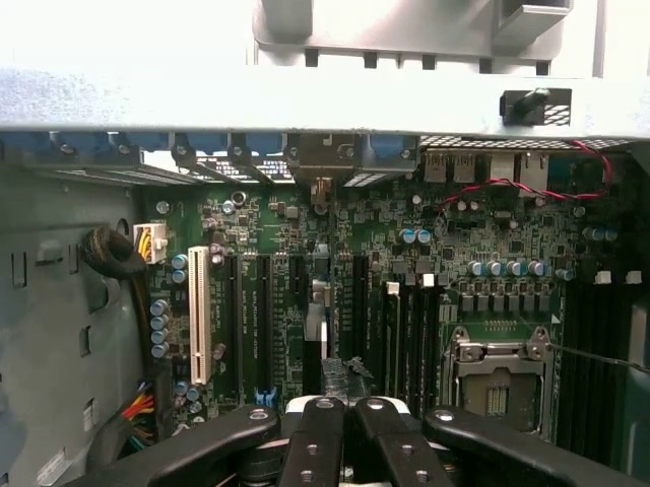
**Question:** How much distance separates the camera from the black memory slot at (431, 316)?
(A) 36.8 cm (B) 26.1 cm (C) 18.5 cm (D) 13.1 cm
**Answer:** (B)

